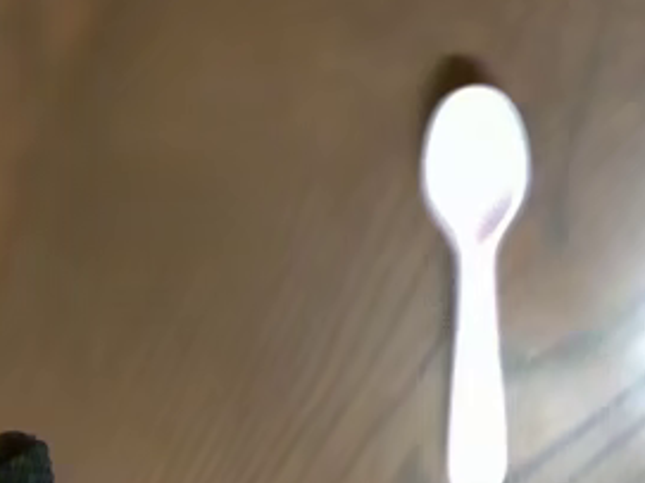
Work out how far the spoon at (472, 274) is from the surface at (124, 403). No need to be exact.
approximately 15cm
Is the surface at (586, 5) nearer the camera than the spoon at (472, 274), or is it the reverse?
the surface at (586, 5)
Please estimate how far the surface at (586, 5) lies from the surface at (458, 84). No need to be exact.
approximately 5cm
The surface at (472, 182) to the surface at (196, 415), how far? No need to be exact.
approximately 15cm
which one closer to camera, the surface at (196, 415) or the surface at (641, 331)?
the surface at (641, 331)
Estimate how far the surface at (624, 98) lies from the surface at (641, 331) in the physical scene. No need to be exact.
approximately 8cm
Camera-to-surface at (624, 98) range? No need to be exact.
approximately 24cm
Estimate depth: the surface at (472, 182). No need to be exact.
approximately 26cm
